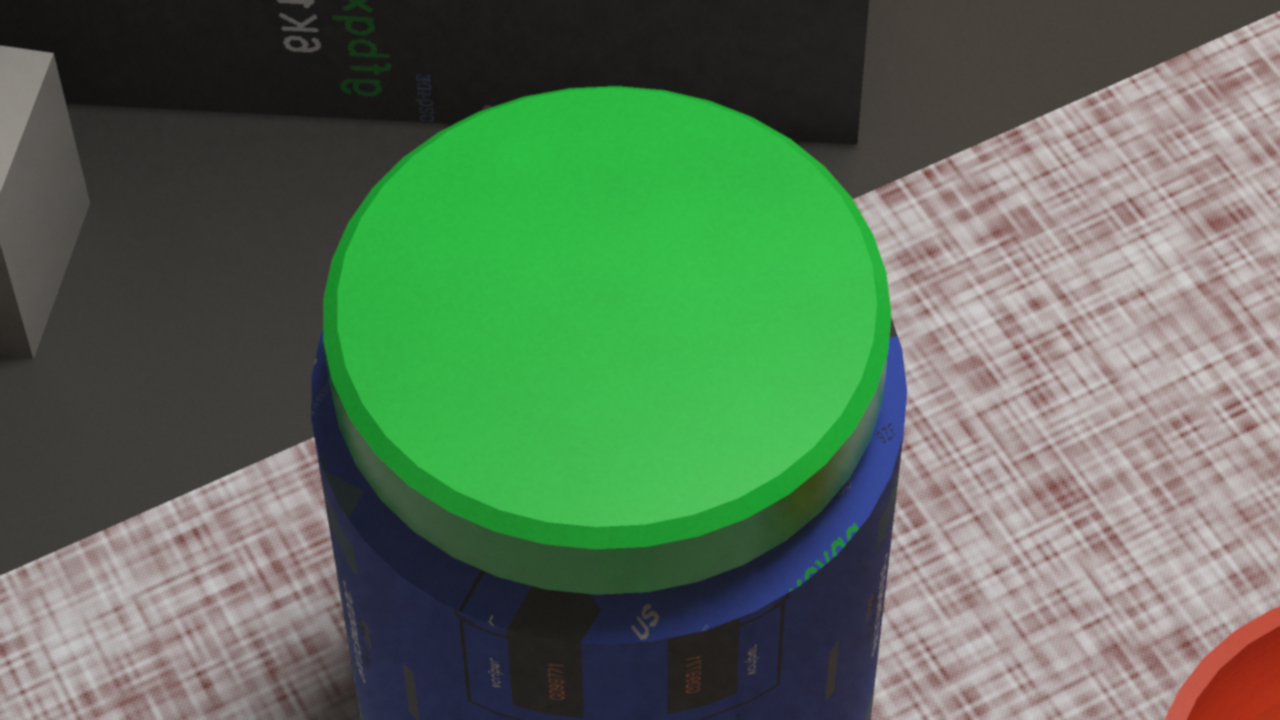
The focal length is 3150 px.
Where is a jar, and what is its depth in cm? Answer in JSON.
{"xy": [610, 421], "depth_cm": 39.7}
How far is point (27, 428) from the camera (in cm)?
53.7
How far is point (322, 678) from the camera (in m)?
0.51
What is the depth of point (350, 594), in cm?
43.5
